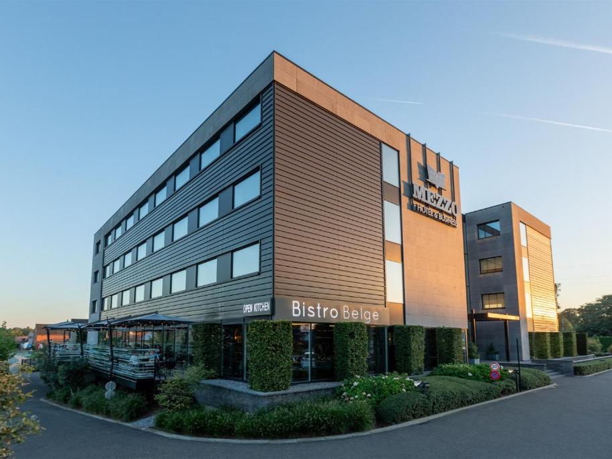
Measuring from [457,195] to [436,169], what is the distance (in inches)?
106

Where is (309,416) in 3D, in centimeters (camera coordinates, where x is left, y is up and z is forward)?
(-9, -507, 1213)

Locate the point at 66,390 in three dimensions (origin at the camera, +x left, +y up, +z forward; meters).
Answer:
(11.70, -7.83, 22.01)

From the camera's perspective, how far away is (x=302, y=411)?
490 inches

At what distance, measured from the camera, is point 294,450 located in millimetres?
10779

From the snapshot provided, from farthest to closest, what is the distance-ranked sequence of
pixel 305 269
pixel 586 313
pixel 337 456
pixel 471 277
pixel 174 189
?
pixel 586 313
pixel 471 277
pixel 174 189
pixel 305 269
pixel 337 456

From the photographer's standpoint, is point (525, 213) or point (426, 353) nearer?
point (426, 353)

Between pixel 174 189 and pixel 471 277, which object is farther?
pixel 471 277

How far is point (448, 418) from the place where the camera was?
46.5 feet

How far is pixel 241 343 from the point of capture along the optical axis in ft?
57.4

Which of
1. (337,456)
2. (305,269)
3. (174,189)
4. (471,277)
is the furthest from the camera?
(471,277)

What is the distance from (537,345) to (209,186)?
27.6m

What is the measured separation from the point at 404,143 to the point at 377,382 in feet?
44.4

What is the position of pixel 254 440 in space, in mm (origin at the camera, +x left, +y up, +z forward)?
(1359, -5539, 11799)

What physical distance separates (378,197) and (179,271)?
11.4 meters

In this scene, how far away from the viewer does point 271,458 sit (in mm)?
10112

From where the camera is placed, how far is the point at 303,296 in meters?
16.8

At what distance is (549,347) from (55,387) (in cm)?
3349

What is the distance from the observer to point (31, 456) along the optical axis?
1124 cm

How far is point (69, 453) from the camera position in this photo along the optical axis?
11327 mm

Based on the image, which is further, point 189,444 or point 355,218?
point 355,218

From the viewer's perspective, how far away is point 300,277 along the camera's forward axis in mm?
16848

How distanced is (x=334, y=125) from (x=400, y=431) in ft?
42.3
